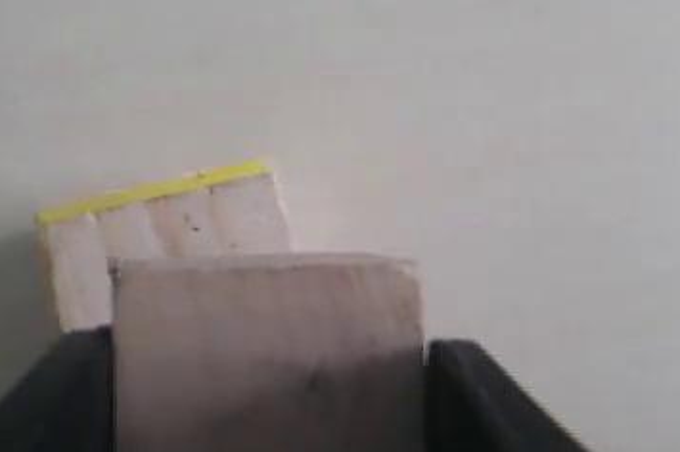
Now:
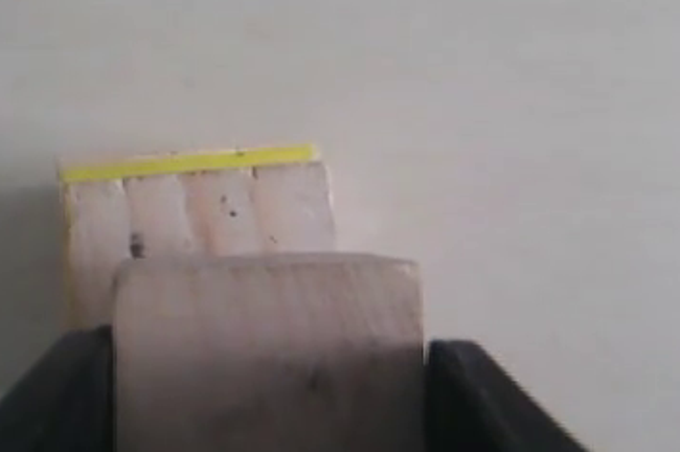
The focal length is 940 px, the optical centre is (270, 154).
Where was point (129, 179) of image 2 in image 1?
[100, 211]
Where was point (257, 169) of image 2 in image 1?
[213, 187]
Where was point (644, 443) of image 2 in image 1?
[610, 397]
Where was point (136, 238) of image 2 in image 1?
[113, 262]
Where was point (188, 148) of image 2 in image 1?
[151, 179]
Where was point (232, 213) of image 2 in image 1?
[195, 229]
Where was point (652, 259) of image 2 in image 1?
[594, 225]
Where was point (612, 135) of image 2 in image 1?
[542, 115]
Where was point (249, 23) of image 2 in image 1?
[193, 55]
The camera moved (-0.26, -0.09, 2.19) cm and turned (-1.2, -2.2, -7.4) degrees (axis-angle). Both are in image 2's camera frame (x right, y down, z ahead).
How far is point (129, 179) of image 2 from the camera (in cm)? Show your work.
Match in image 1: (100, 211)
Lens distortion: small
Corrected for the turn = (100, 211) rotated by (1.2, 2.2, 7.4) degrees = (132, 171)
Disparity in y = 171 - 179 = -8 px, too small to triangulate
Depth ≈ 17.4 cm
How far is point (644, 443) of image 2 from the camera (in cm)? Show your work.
Match in image 1: (610, 397)
Lens distortion: small
Corrected for the turn = (610, 397) rotated by (1.2, 2.2, 7.4) degrees = (616, 424)
Disparity in x = 616 - 644 = -28 px
Pixels from centre = 616 - 270 = 346 px
Depth = (focal length * move right - pixels from centre * move ahead) / disparity = (940 * (-0.26) - 346 * 2.19) / (-28) = (-244.4 - 757.74) / (-28) = -1002.14 / (-28) = 35.8 cm
